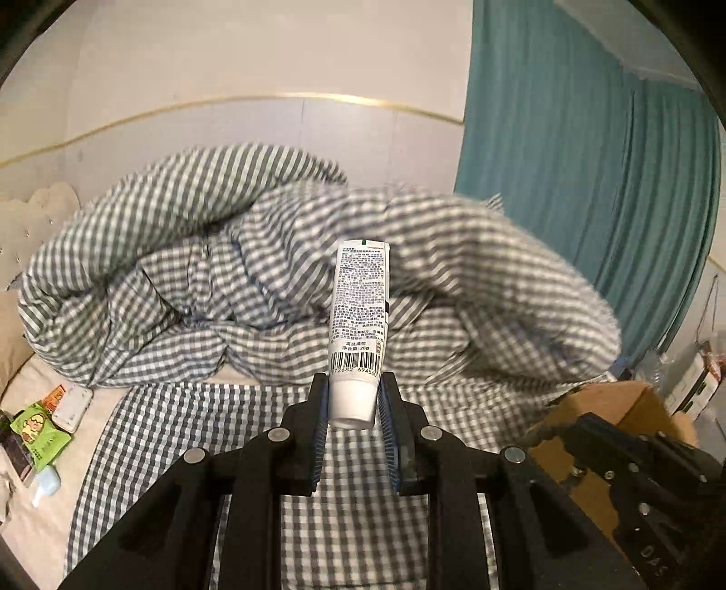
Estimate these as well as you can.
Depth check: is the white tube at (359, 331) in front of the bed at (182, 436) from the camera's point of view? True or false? True
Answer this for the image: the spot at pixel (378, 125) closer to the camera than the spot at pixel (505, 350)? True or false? False
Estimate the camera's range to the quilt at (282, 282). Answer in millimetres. The camera sees the quilt at (282, 282) at a depth of 383 millimetres.
